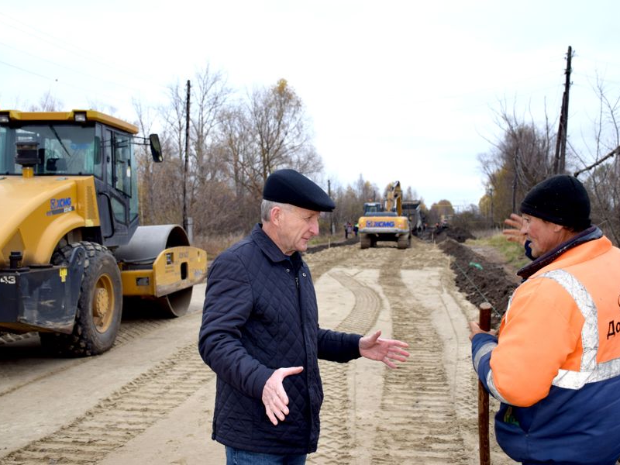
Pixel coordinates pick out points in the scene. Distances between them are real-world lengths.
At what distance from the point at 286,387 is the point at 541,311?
3.38 feet

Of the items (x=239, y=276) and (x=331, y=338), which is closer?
(x=239, y=276)

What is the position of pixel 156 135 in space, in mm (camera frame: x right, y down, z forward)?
(-2142, -1354, 8304)

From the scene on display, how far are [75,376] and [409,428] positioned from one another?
11.6 feet

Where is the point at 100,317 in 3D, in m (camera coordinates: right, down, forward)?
(-2.52, 1.02, 7.16)

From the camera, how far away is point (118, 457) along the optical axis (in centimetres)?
421

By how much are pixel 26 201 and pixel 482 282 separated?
9549 millimetres

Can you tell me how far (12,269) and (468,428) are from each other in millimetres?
4393

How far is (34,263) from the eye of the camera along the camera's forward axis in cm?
608

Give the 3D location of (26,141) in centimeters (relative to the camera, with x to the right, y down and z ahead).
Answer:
(-356, -114, 747)

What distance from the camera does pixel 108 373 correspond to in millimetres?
6292

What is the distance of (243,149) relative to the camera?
130ft

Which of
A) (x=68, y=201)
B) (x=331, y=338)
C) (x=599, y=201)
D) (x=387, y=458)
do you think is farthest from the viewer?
(x=599, y=201)

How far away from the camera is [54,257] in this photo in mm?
6437

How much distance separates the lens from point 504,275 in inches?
560

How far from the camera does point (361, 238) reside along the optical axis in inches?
1070

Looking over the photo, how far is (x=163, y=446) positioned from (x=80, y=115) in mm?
4813

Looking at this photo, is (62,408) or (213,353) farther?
(62,408)

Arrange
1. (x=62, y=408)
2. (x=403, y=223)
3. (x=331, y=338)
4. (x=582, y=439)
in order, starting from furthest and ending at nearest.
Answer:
(x=403, y=223) → (x=62, y=408) → (x=331, y=338) → (x=582, y=439)

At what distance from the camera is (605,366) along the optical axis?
85.6 inches

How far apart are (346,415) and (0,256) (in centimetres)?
360

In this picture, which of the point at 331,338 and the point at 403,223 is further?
the point at 403,223

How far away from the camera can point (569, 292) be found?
83.8 inches
